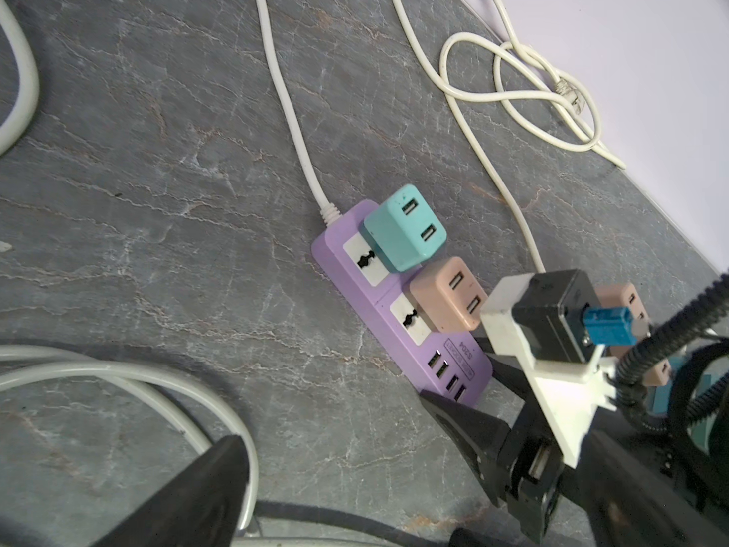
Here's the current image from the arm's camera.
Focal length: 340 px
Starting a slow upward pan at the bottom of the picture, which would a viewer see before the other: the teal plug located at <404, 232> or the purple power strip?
the purple power strip
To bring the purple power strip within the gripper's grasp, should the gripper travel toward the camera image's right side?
yes
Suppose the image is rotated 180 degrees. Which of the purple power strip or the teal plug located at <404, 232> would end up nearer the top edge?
the purple power strip
